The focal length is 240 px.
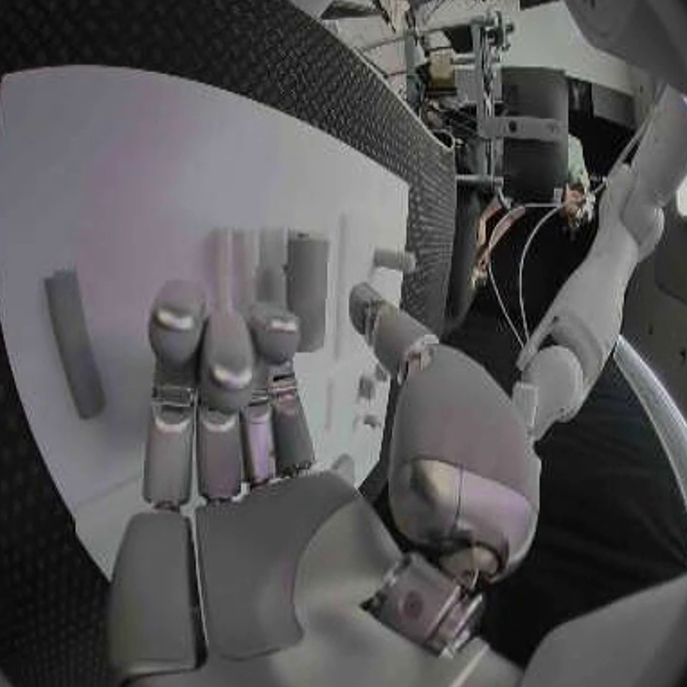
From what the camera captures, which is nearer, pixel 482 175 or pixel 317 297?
pixel 317 297

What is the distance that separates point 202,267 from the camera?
0.369ft

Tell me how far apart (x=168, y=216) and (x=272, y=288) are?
7.6 cm

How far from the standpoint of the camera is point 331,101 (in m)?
0.162

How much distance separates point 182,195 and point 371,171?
0.615 ft

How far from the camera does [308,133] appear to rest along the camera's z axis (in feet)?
0.489

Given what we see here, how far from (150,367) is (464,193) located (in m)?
1.386

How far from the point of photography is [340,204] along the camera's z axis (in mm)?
194

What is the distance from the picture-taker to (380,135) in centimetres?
22.9

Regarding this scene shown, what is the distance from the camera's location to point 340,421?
274mm

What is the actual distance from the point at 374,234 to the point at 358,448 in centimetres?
23.4

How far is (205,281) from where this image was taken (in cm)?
11.6

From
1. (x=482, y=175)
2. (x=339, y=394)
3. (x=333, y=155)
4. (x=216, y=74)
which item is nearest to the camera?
(x=216, y=74)

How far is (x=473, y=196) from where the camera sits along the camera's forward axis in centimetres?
108.7

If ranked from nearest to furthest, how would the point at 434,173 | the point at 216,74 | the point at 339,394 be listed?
the point at 216,74
the point at 339,394
the point at 434,173

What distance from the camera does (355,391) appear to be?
0.939ft

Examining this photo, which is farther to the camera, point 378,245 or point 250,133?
point 378,245

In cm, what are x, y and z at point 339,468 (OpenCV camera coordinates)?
(-0.4, 12.3, 28.2)

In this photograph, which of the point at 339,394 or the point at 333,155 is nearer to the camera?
the point at 333,155

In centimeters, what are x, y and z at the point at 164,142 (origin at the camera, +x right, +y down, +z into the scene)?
(-8.5, -7.8, 7.9)

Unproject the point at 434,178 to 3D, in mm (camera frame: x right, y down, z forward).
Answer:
(177, -245, 398)

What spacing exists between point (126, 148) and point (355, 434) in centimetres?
32.2

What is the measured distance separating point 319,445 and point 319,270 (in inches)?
6.31
